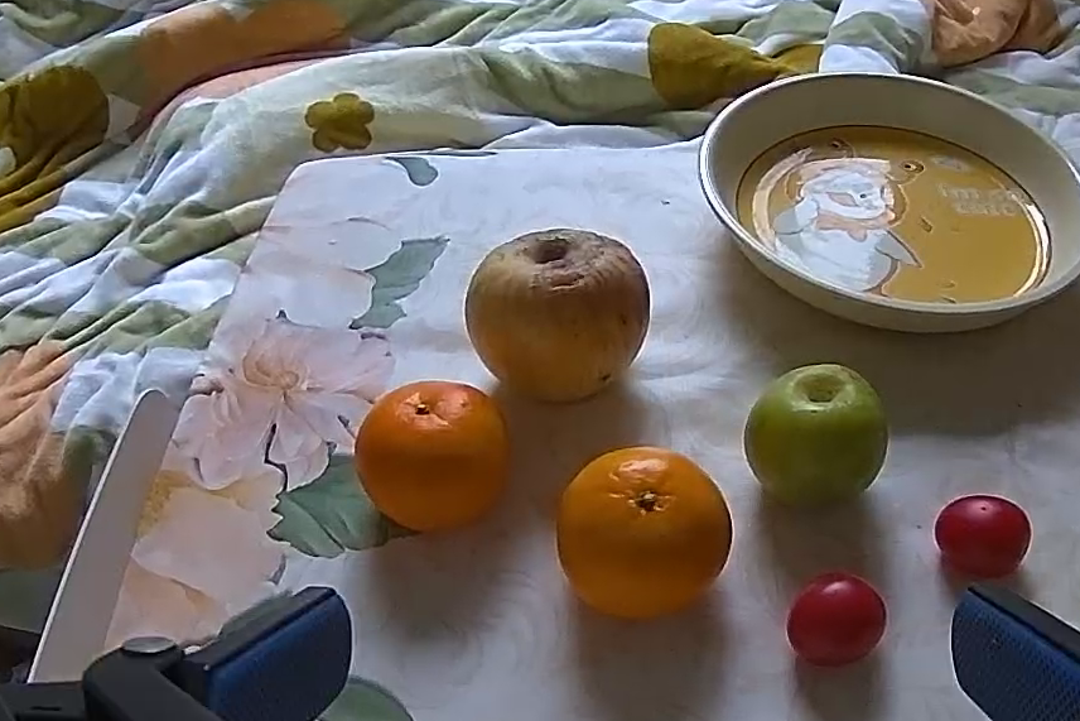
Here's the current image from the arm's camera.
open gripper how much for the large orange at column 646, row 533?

2.2 inches

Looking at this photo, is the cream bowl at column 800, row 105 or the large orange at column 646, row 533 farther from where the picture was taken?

the cream bowl

